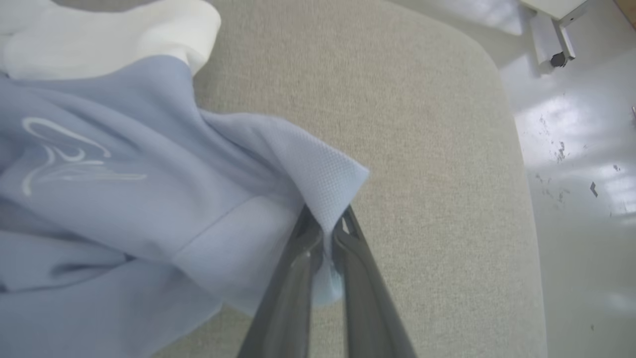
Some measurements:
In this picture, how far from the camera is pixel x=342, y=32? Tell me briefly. The distance between the lens and pixel x=342, y=32 is 22.1 cm.
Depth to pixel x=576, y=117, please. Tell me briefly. Seen from the camera, pixel x=576, y=117 lies at a depth of 95.6 cm.
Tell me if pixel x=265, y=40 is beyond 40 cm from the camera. No
